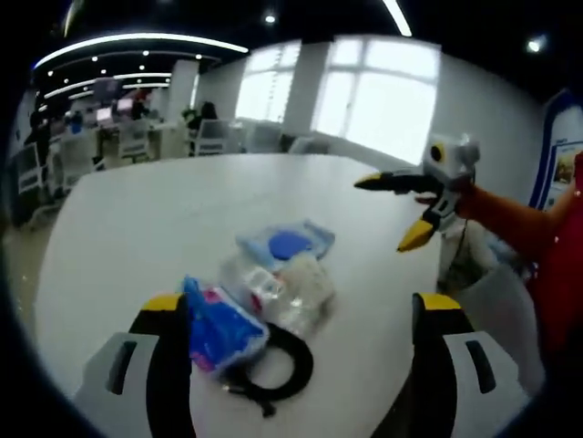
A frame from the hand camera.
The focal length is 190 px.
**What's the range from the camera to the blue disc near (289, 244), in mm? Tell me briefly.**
The blue disc near (289, 244) has a depth from the camera of 415 mm.

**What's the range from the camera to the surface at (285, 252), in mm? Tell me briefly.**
The surface at (285, 252) has a depth from the camera of 387 mm.

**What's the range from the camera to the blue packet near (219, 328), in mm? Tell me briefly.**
The blue packet near (219, 328) has a depth from the camera of 172 mm.

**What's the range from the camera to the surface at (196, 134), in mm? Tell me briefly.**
The surface at (196, 134) has a depth from the camera of 2413 mm.

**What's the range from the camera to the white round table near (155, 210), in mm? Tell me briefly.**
The white round table near (155, 210) has a depth from the camera of 415 mm.

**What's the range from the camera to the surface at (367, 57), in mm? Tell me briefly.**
The surface at (367, 57) has a depth from the camera of 2005 mm.

